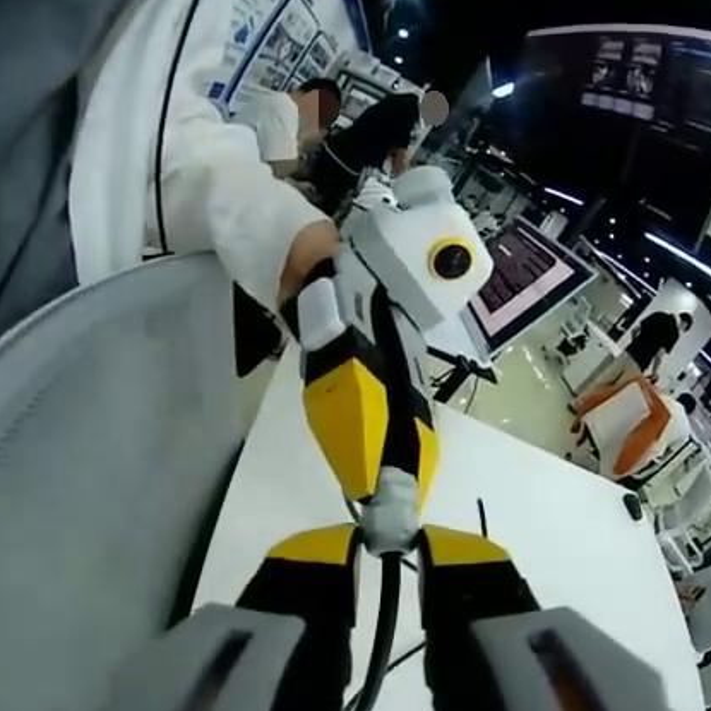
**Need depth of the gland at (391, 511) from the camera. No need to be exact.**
About 11 centimeters.

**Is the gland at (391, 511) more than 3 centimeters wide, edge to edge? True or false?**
False.

